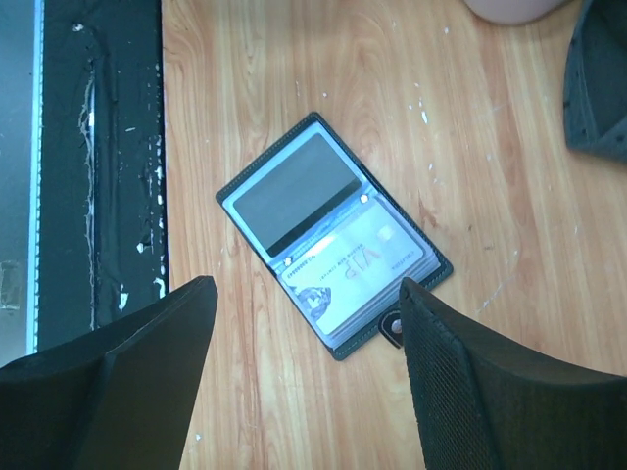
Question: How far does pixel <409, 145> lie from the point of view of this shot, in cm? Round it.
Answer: 31 cm

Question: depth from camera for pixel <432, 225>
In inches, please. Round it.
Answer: 12 in

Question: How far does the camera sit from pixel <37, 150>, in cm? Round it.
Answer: 38 cm

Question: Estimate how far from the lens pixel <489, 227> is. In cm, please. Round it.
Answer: 29 cm

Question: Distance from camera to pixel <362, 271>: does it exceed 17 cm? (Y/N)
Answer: Y

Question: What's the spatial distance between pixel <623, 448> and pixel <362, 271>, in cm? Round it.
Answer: 24 cm

